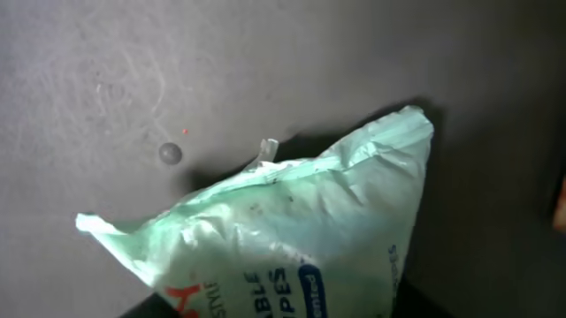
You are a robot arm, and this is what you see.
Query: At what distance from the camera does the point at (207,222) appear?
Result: 69 mm
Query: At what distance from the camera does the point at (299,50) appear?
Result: 73 mm
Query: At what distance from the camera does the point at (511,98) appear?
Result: 76 mm
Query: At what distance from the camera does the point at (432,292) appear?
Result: 97 mm
